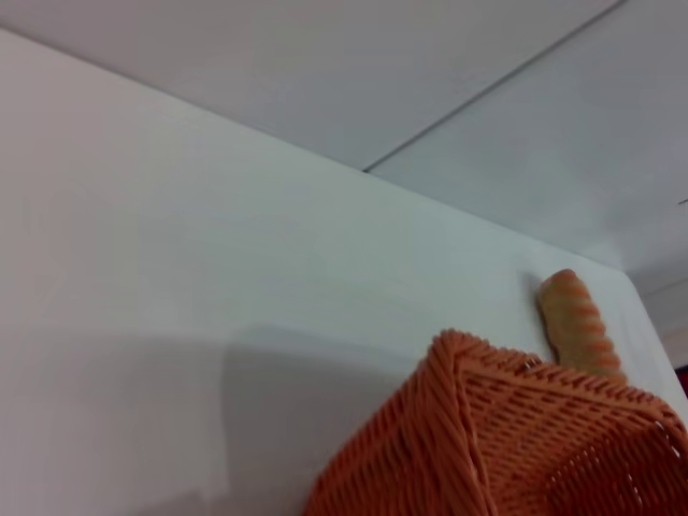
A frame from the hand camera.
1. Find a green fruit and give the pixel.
This photo doesn't show any green fruit.
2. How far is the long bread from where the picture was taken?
0.552 m.
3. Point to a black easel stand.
I can't answer that: there isn't a black easel stand in the photo.
